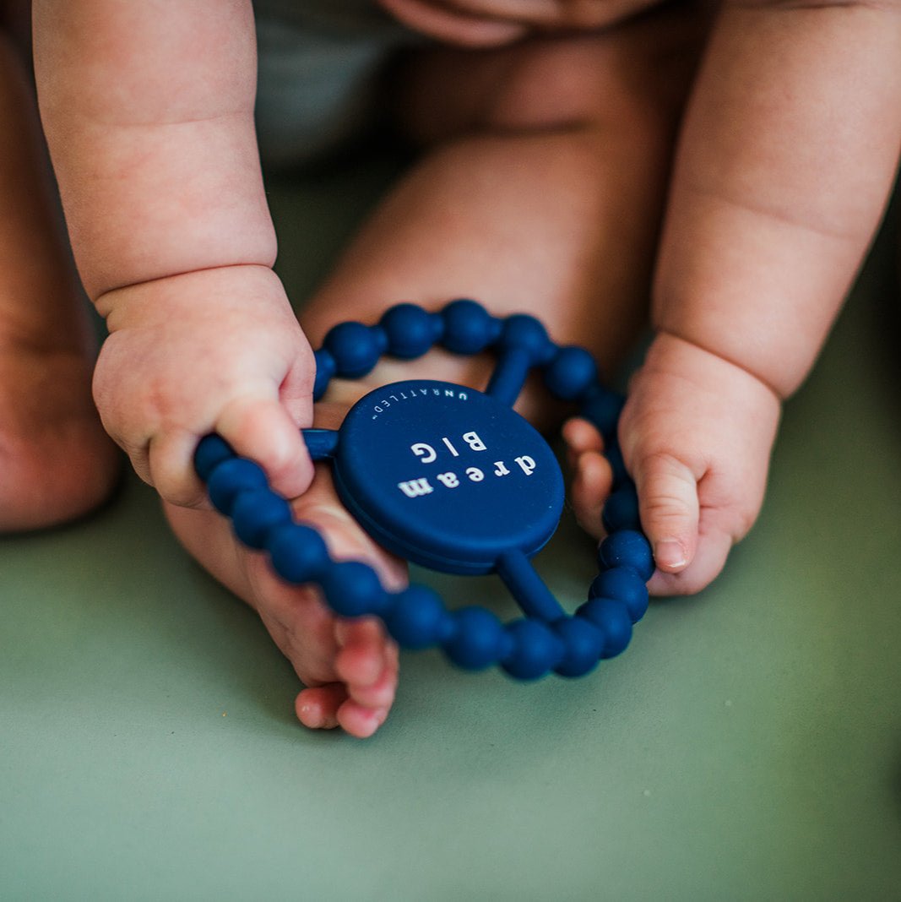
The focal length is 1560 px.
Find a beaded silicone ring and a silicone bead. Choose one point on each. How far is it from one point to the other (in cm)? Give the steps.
Beaded silicone ring: pixel (454, 494), depth ≈ 34.4 cm
Silicone bead: pixel (354, 589), depth ≈ 30.7 cm
Difference across the image ≈ 2.7 cm
Depth difference = 34.4 − 30.7 = 3.7 cm
Straight-line distance = √(difference across the image² + depth difference²) = √(2.7² + 3.7²) = 4.6 cm
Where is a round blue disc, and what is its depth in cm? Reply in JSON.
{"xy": [447, 475], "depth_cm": 34.9}
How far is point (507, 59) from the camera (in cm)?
46.7
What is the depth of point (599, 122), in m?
0.451
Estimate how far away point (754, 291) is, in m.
0.398
